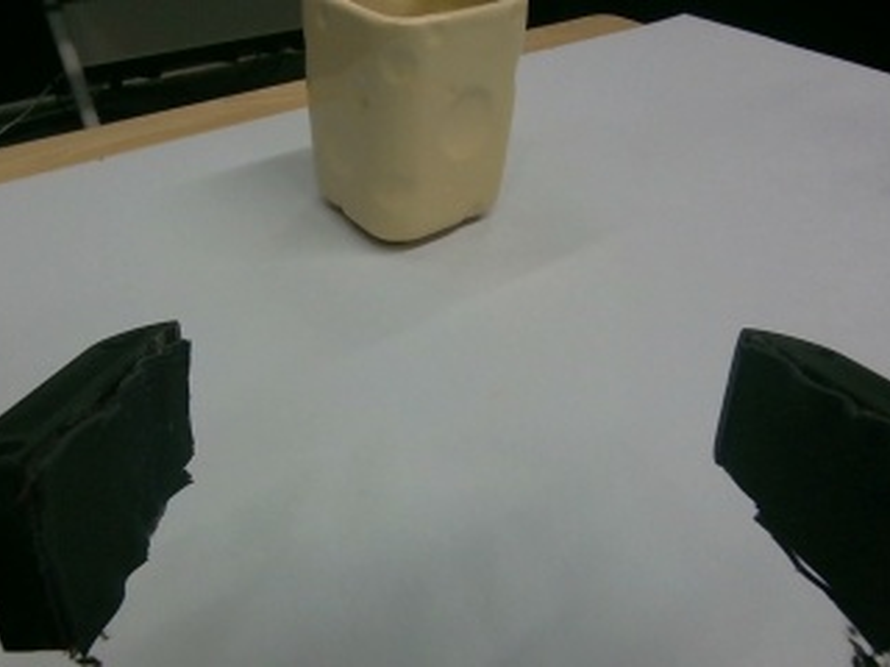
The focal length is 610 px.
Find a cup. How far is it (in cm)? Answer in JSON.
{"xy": [413, 59], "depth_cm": 24.3}
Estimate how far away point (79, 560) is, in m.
0.07
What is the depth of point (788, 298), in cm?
29.1
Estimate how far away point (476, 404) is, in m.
0.24
